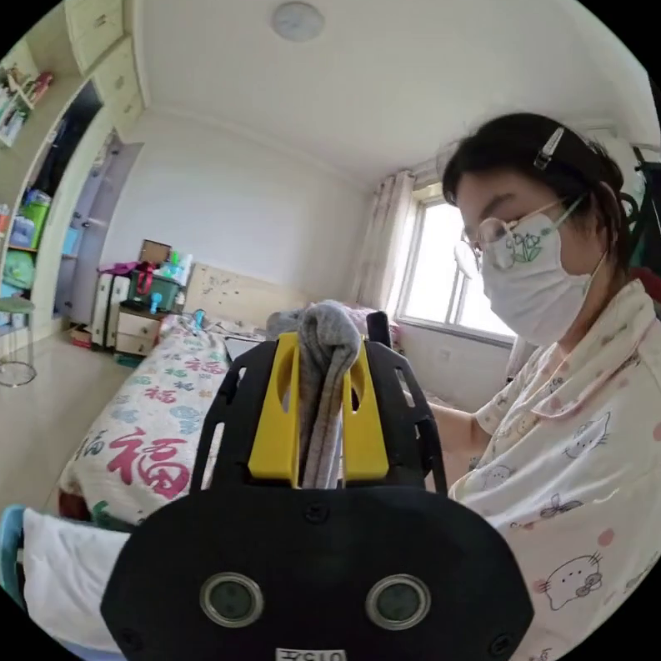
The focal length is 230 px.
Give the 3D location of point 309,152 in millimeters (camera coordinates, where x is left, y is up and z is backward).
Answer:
(278, 2489, -2729)

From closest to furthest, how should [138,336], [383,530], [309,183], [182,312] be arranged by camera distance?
[383,530] < [138,336] < [182,312] < [309,183]

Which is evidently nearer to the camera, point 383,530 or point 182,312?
point 383,530

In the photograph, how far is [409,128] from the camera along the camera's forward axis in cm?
191.7

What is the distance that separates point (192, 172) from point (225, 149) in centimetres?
54.8

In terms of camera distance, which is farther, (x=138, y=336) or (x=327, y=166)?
(x=327, y=166)

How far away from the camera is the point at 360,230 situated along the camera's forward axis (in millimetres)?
3374

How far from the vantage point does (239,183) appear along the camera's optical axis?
2.476 meters

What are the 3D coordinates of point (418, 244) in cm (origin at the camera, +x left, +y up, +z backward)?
(-111.6, 108.6, -275.0)

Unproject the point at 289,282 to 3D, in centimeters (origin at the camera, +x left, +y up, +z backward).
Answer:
(53.1, 61.7, -298.0)

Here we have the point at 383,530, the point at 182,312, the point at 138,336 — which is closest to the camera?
the point at 383,530

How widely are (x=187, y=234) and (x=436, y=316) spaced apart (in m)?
2.967

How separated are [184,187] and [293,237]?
5.059 feet

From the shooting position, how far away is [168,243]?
219.2 cm

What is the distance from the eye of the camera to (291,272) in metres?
2.974

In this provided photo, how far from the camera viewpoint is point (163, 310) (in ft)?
6.688

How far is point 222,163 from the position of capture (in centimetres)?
231.9

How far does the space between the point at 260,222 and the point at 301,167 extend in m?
1.059

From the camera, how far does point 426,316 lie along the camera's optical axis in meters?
2.533

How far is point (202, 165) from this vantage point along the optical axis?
2.207m

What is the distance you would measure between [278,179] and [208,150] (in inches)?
40.33

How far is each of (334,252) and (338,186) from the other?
106.3cm

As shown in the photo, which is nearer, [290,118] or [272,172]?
[290,118]
